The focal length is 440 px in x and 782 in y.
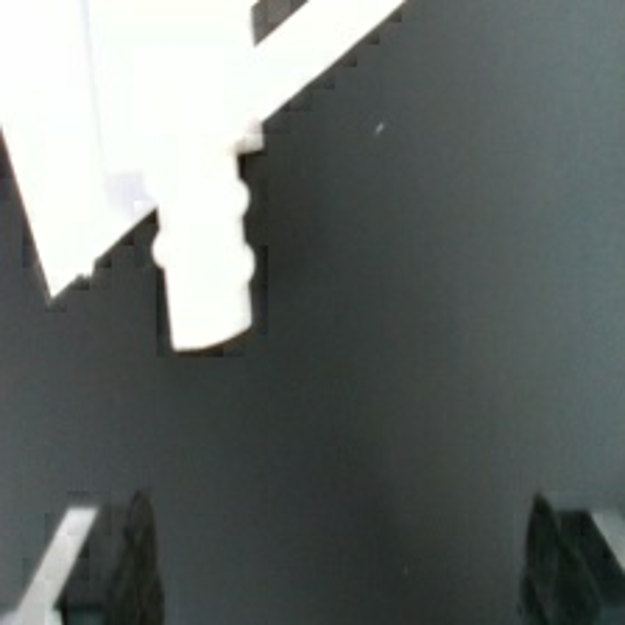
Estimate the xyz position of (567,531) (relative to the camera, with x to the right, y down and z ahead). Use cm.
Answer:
(4.3, 2.1, 7.5)

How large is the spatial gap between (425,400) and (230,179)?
67mm

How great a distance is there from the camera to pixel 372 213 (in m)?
0.13

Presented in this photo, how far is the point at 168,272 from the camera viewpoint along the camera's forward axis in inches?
4.16

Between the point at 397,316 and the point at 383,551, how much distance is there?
0.134ft

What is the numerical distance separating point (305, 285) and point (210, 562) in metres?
0.06

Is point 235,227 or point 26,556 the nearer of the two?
point 235,227

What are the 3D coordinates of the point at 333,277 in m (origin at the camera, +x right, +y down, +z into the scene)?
(0.005, -0.005, 0.128)

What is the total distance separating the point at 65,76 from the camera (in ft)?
0.41

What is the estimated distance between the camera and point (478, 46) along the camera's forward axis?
4.79 inches

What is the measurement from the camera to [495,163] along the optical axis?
0.12 meters

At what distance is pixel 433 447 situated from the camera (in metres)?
0.13

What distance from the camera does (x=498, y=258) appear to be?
12.6cm

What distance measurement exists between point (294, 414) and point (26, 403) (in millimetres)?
81

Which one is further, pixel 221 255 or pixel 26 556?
pixel 26 556

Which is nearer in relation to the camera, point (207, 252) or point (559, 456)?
point (207, 252)

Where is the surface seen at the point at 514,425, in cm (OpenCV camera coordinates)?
(5.8, 2.0, 13.0)

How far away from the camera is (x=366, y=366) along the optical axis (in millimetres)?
130

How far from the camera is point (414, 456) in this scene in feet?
0.43

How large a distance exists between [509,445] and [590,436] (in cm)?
2.4
